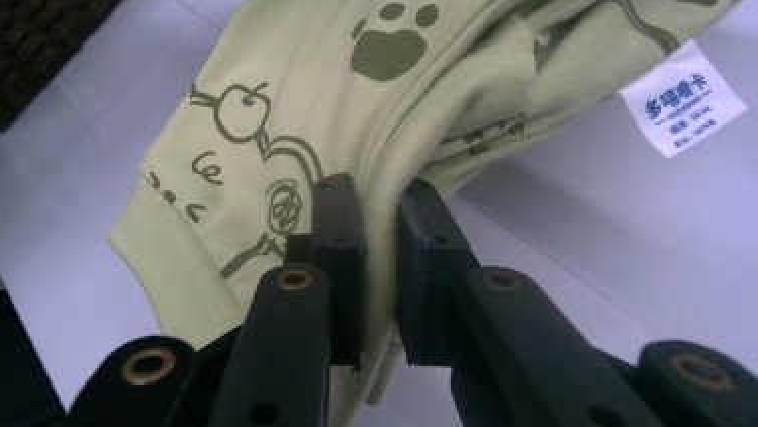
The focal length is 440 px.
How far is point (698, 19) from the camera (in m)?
0.086
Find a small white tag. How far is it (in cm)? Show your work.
Location: (682, 102)
Edge pixels: (641, 130), (718, 75)
Span in pixels = √((718 - 641)² + (130 - 75)²) = 95 px
Physical span ≈ 3.6 cm
Depth = focal length × physical span / span in pixels = 440 × 3.6 / 95 = 16.7 cm
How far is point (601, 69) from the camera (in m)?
0.087
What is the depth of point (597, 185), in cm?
17.1
